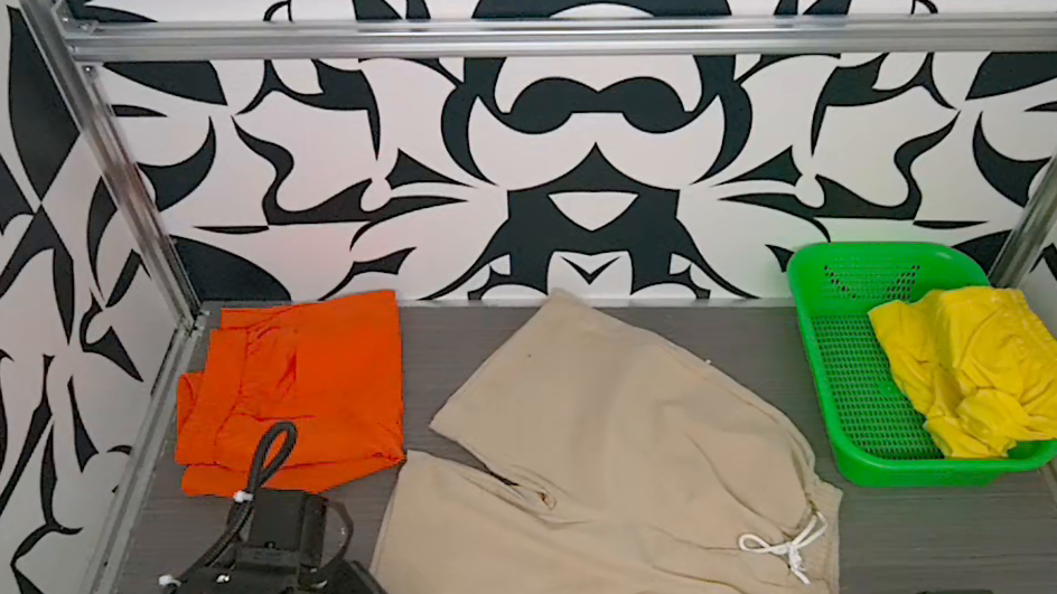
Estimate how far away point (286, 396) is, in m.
1.117
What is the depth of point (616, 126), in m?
1.069
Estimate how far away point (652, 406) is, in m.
1.118
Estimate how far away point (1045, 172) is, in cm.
111.7
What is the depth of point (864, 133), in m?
1.080
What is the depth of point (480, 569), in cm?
97.9
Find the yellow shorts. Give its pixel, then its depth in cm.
(989, 377), 100.5 cm
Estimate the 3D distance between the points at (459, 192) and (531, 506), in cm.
45.4
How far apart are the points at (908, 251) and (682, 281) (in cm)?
31.7
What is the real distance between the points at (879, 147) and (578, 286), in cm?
45.2
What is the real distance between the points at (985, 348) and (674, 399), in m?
0.378
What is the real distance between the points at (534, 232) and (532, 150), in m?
0.129
